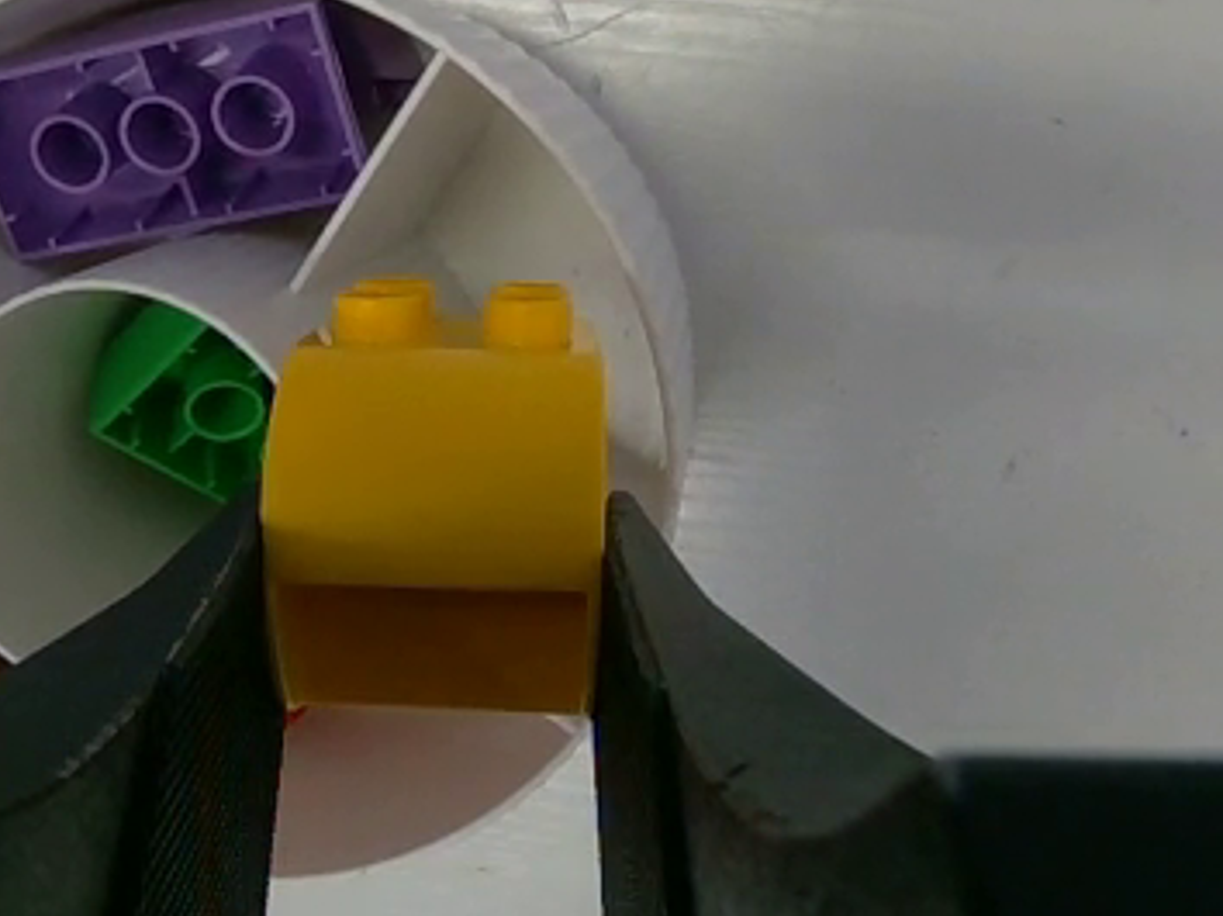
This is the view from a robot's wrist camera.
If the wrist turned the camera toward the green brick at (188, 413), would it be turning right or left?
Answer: left
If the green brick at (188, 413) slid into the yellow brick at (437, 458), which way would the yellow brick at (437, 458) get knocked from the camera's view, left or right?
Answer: right
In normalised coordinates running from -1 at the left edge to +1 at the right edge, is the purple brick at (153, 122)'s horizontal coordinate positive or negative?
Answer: negative
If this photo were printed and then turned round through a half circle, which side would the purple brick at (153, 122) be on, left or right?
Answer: right
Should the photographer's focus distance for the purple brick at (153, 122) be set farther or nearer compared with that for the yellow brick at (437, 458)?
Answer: farther
